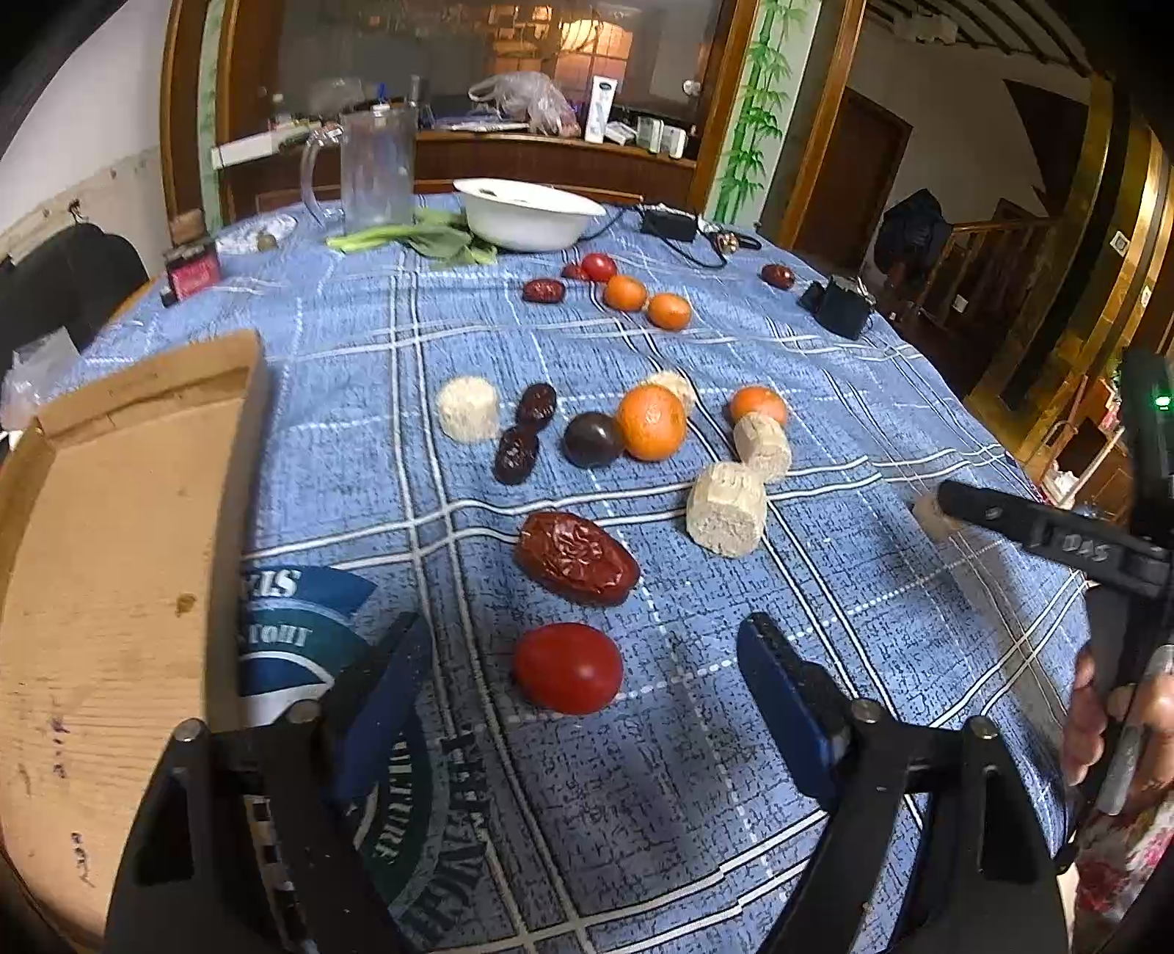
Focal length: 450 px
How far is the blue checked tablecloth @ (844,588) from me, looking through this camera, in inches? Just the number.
7.3

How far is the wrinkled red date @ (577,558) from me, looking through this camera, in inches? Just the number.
6.0

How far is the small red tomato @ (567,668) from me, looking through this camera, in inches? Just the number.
4.8

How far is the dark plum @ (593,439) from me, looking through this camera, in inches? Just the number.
7.7

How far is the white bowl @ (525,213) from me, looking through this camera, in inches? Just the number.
13.2

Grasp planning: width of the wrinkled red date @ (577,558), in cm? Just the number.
2.8

